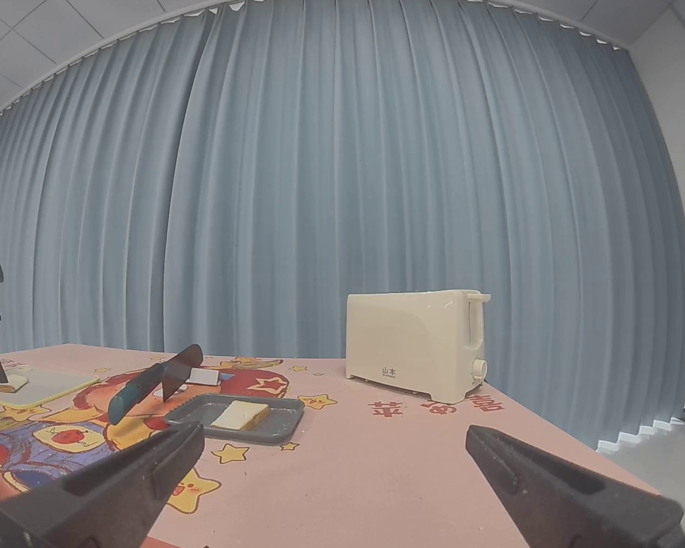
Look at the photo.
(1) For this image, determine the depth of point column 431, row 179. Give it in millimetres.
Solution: 1220 mm
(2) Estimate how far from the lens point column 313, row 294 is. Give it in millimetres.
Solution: 1194 mm
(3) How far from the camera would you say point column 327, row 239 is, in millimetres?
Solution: 1211 mm
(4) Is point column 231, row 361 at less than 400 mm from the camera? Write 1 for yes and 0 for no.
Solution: 0
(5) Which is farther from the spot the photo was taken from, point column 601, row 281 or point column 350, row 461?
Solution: point column 601, row 281
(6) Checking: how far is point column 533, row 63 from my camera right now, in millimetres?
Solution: 1258 mm
